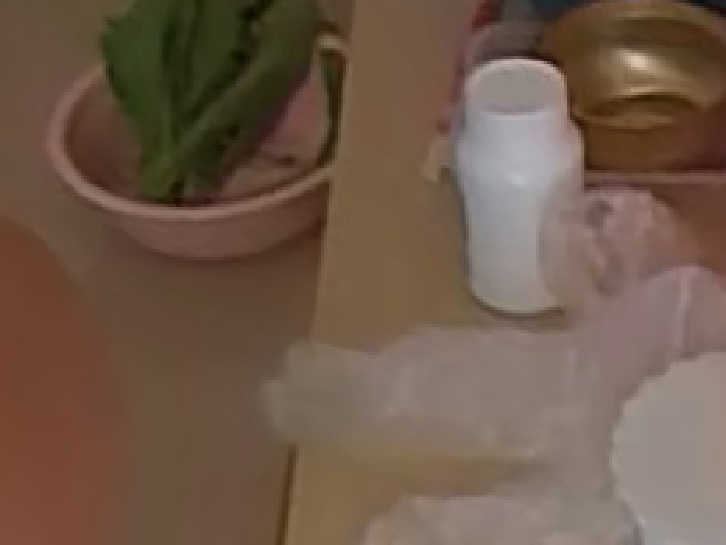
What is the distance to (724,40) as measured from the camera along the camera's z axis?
0.813 m

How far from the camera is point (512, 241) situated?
29.44 inches

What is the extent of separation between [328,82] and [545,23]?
4.318ft

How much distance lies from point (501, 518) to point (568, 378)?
6.7 cm

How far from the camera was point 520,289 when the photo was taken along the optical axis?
2.501 feet

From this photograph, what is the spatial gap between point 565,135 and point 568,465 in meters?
0.155

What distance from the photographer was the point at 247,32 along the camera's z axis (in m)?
2.265

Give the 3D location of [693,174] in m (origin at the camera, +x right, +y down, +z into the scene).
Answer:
(0.142, -0.042, 0.782)

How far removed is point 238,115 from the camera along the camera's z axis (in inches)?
86.41

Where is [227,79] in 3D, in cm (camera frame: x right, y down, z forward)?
(-16.5, -23.5, 225.1)

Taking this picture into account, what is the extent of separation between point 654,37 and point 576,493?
285mm

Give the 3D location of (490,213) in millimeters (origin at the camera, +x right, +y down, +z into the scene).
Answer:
(52, -24, 748)

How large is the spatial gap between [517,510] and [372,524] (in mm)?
55

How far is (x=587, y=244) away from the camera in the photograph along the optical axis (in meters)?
0.701

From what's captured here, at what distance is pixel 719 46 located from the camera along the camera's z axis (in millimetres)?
813

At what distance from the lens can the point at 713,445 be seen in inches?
22.61

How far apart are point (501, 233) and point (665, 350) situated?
0.487 ft

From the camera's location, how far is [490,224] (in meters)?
0.749
